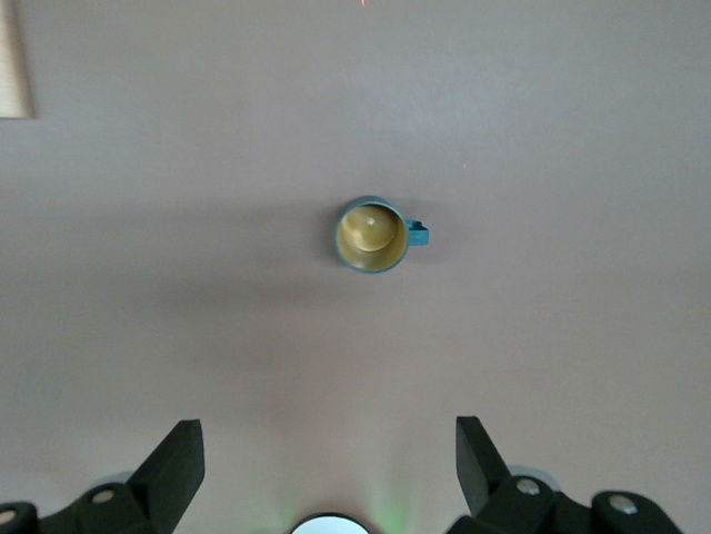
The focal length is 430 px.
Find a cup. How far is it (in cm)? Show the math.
Pixel: (376, 238)
Edges: (358, 271), (396, 209)
Size in the image = sqrt((396 - 358)**2 + (271 - 209)**2) = 73 px
True size ~ 9.4 cm
Depth = focal length * true size / size in the image = 430 * 9.4 / 73 = 55.4 cm
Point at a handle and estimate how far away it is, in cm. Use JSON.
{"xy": [418, 233], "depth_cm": 49.8}
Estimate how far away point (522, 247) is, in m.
0.574
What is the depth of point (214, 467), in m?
0.672
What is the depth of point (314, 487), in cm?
67.8
